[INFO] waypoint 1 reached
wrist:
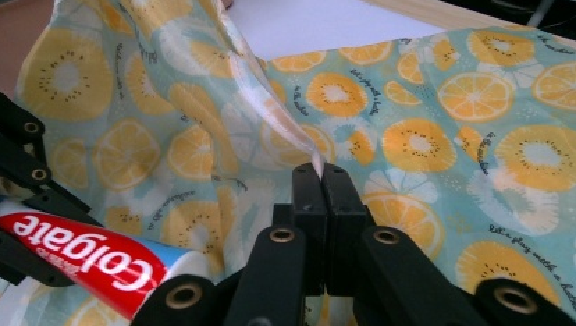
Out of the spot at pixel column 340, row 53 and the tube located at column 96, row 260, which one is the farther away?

the spot at pixel column 340, row 53

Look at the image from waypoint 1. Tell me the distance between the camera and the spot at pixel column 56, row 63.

159 mm

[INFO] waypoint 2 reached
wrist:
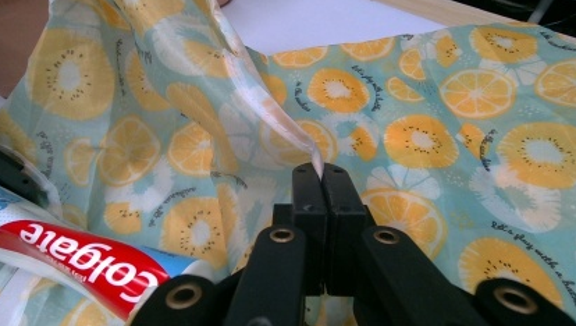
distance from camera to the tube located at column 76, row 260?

129 mm

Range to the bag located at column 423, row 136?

204 mm

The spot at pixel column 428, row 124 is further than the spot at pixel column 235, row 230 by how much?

46 mm

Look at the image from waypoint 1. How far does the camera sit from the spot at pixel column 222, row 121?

135 mm

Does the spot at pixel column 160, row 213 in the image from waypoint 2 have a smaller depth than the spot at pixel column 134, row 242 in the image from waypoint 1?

nope

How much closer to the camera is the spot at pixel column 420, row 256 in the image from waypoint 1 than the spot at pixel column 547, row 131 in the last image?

131 mm

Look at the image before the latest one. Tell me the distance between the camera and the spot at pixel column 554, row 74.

218 mm

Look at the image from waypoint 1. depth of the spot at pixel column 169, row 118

209 mm

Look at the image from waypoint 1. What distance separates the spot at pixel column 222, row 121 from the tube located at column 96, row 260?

75 mm

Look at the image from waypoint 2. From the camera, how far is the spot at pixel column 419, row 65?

244 mm

